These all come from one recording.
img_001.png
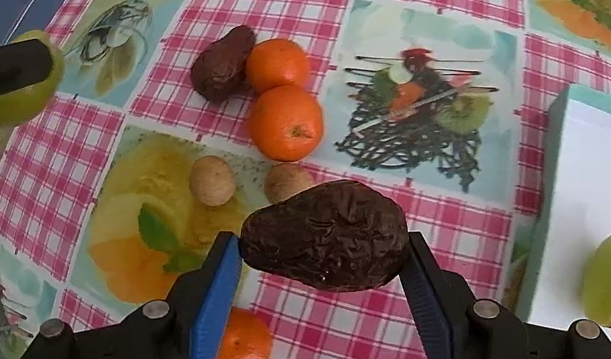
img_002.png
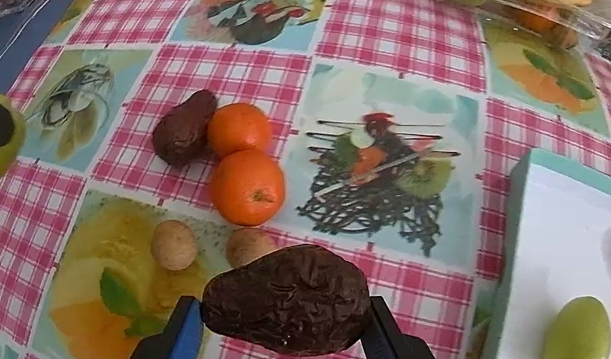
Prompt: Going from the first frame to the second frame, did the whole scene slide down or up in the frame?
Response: down

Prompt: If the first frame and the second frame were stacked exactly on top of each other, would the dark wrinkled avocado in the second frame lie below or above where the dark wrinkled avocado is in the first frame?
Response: below

